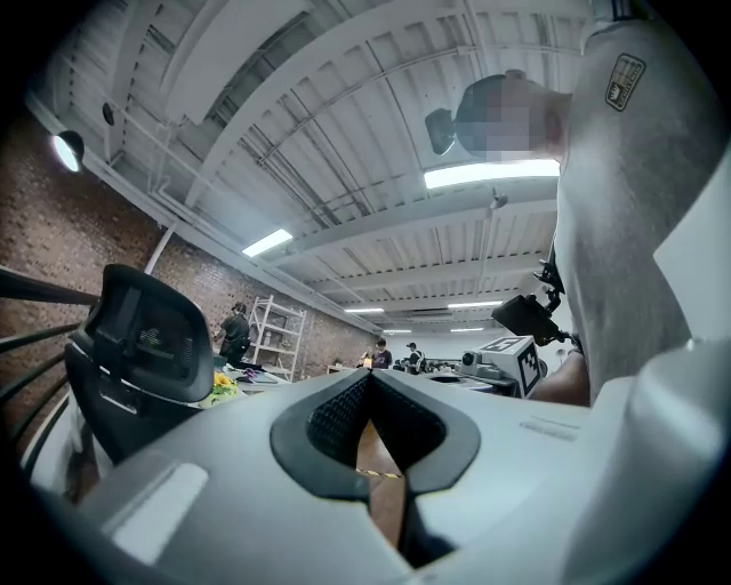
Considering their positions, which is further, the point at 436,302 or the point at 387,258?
the point at 436,302

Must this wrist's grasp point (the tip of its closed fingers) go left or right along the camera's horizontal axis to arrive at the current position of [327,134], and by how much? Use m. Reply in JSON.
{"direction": "left", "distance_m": 0.412}

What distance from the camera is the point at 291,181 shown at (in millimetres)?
1892

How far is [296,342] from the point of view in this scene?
13.342 ft

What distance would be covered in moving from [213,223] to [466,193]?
422.6 cm

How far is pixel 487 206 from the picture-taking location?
1580mm

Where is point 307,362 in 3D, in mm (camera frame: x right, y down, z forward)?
(-1703, 2127, 4521)

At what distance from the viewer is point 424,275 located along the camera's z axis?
3419 mm

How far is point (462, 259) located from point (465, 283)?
111.5cm

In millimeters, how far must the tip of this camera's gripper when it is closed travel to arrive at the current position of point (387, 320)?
5226

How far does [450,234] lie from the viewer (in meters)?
2.511

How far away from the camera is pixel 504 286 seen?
147.35 inches

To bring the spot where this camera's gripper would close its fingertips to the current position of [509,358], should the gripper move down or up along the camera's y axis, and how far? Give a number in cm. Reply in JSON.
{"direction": "down", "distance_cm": 2.7}

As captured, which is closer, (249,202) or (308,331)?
(249,202)

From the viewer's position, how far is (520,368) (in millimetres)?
145

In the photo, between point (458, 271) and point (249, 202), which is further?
point (458, 271)

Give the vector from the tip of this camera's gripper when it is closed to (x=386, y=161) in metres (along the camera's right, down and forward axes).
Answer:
(0.192, -1.407, 1.493)

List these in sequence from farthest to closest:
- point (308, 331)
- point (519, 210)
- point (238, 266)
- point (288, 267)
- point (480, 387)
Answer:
point (308, 331) → point (288, 267) → point (238, 266) → point (519, 210) → point (480, 387)

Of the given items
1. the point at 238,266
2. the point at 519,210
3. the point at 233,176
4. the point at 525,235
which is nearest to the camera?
the point at 519,210

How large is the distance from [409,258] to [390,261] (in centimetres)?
38.8

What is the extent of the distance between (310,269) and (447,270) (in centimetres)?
307.8

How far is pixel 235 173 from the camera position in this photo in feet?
5.623

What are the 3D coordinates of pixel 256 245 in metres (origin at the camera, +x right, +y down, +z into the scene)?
(-1.621, -0.624, 2.220)

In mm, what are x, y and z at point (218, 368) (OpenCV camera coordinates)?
(-1295, 701, 1141)

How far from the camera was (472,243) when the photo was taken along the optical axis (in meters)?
2.619

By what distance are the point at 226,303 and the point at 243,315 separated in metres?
1.056

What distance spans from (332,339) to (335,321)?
623 millimetres
